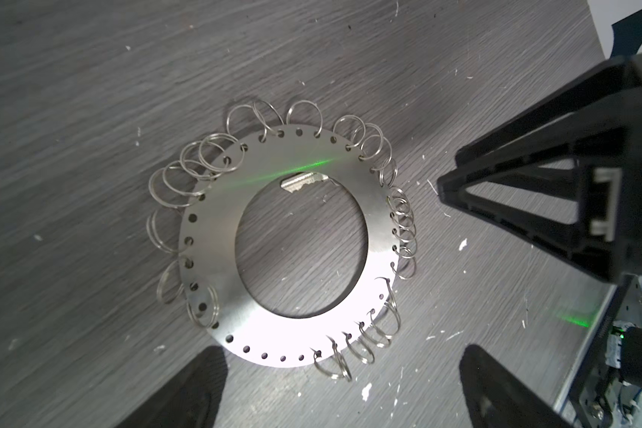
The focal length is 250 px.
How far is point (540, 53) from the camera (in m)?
0.289
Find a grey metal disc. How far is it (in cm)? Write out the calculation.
Position in the image: (274, 334)
Opposite edges: (180, 273), (390, 220)
Span in the image = √((390 − 180)² + (273 − 220)²) = 217 px
Actual span ≈ 13.8 cm
Distance from the camera = focal length × actual span / span in the image = 250 × 13.8 / 217 = 15.9 cm
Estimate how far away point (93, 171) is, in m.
0.121
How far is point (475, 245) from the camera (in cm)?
23.1
